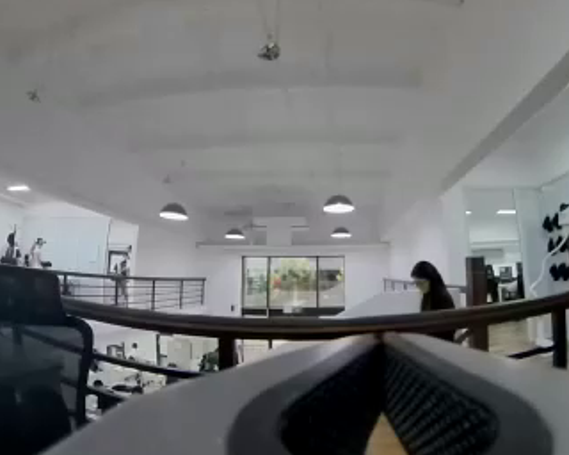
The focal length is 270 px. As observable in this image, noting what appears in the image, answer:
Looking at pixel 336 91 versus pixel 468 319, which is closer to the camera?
pixel 468 319

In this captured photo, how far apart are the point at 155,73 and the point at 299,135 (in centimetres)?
224.5

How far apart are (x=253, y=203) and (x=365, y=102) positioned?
3756 mm

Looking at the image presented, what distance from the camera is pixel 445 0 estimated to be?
1626mm

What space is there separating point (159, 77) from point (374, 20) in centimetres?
271.4

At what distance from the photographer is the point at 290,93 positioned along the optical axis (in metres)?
3.286

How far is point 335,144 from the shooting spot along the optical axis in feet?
13.912

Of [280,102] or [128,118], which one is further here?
[128,118]

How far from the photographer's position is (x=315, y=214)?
6490 mm

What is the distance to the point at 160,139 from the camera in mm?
4652

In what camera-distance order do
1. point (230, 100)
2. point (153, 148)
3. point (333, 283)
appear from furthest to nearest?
point (333, 283) → point (153, 148) → point (230, 100)

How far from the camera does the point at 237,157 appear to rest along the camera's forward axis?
4885 millimetres

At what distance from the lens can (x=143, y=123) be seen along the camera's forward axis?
421.2 cm

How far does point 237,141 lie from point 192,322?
3881mm

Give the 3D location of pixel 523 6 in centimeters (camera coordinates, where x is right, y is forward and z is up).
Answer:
(130.2, 83.2, 134.0)

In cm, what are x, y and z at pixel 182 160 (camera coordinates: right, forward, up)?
(-195.6, 506.9, 120.9)

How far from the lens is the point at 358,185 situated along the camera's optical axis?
5489 mm

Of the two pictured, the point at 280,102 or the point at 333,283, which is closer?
the point at 280,102

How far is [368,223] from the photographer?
6.079 meters

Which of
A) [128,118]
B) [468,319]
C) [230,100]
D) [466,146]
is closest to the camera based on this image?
[468,319]

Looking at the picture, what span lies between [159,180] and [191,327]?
5.404 metres

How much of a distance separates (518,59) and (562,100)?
6.755 ft

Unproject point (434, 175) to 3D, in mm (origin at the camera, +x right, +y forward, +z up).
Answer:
(1718, 2710, 611)
